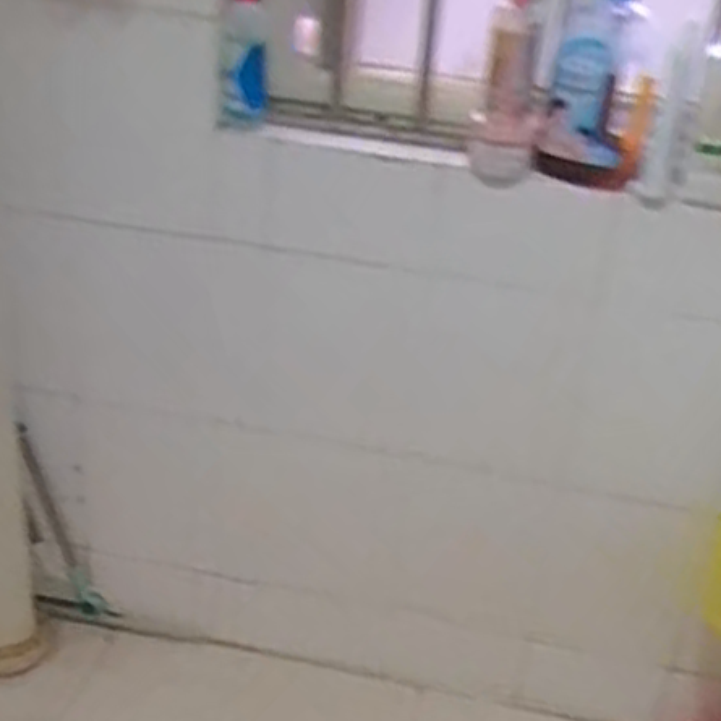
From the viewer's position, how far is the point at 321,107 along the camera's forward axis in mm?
1603

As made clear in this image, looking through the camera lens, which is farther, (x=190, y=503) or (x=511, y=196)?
(x=190, y=503)

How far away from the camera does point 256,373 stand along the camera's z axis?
1.79 m

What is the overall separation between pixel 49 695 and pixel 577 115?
1.31 meters

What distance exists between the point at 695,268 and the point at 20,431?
3.615ft

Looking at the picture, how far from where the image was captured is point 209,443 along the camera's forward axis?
6.067 ft

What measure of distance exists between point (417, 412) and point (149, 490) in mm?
498

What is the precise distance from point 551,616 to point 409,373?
0.53 metres

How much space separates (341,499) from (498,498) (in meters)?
0.27

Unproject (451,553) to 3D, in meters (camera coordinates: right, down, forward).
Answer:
(0.162, 0.344, 1.923)

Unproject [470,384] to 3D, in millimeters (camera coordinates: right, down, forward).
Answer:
(181, 40, 1778)

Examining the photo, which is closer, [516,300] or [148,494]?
[516,300]

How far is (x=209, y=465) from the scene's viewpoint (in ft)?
6.16

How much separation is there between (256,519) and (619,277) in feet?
2.50

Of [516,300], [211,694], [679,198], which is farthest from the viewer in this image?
[211,694]

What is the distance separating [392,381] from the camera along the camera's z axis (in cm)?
177.4

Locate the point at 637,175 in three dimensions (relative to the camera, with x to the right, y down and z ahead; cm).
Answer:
(37.9, -25.2, 149.1)

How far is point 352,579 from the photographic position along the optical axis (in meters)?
1.96

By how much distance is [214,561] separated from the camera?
1.95 metres

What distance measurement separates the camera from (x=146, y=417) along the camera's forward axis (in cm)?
183.2

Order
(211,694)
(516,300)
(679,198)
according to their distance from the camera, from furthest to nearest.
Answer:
(211,694) → (516,300) → (679,198)

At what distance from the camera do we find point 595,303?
1.65m
